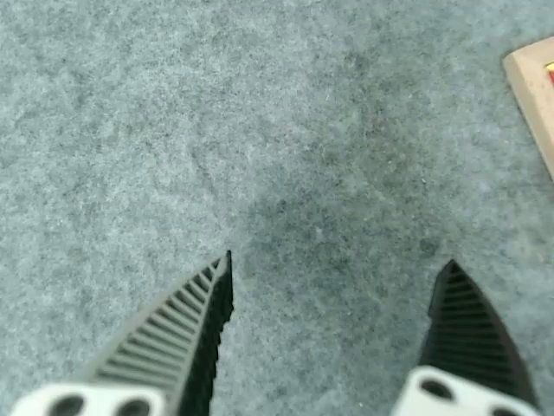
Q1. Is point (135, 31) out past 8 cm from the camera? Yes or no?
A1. yes

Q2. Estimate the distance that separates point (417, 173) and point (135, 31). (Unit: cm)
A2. 13.2 cm or so.

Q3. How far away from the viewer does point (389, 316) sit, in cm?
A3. Maybe 14.9 cm.

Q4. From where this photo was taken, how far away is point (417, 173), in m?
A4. Depth: 0.153 m.

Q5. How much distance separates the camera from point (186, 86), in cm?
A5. 16.6 cm, roughly.

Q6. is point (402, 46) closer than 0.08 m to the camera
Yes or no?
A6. no

